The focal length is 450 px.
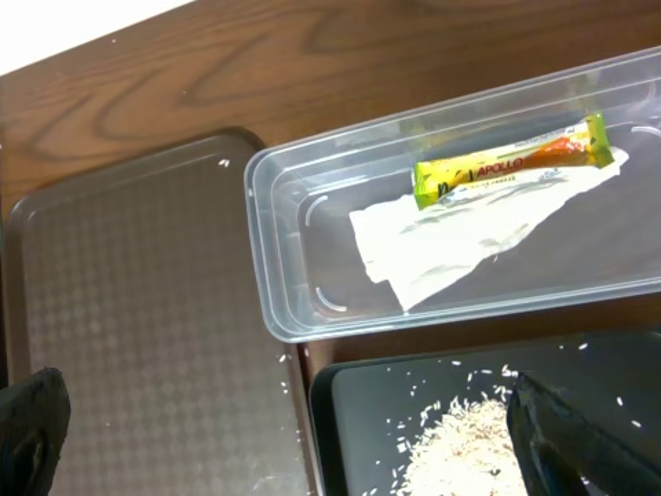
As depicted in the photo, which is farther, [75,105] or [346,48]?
[75,105]

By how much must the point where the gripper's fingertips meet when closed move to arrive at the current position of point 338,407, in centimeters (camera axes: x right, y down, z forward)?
(1.6, 9.7, 27.8)

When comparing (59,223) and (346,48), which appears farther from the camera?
(59,223)

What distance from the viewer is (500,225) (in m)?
0.349

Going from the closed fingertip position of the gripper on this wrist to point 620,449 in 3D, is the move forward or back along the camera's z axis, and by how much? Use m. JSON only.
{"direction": "back", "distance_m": 0.022}

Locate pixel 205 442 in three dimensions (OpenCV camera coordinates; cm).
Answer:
(-11.1, 17.3, 38.6)

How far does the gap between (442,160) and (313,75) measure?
15.2cm

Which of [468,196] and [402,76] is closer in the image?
[468,196]

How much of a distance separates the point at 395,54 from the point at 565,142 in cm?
16.2

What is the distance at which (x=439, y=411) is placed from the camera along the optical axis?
1.175ft

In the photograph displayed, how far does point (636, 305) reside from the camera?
34.6cm

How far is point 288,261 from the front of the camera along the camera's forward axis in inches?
14.70

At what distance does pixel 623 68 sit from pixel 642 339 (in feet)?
0.613

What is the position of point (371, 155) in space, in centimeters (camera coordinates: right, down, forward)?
(3.1, -7.3, 35.6)

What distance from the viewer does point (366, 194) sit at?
15.20 inches

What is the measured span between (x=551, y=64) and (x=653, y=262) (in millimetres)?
172

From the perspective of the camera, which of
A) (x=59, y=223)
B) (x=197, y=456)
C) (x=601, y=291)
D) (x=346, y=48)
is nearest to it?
(x=601, y=291)

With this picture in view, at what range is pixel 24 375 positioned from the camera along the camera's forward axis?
16.81 inches

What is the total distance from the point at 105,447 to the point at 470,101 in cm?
42.9

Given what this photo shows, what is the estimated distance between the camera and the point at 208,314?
1.317ft

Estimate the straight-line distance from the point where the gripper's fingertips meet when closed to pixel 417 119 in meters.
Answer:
0.258

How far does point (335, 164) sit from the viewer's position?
1.181 ft

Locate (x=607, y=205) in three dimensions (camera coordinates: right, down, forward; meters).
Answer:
(0.205, -0.031, 0.354)

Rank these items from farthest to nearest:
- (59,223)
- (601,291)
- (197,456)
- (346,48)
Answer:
(59,223), (346,48), (197,456), (601,291)

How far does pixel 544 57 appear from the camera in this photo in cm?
38.2

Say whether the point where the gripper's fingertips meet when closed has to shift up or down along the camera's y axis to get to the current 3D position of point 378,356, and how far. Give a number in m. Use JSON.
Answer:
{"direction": "down", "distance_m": 0.054}

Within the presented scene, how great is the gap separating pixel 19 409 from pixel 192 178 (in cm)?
37.1
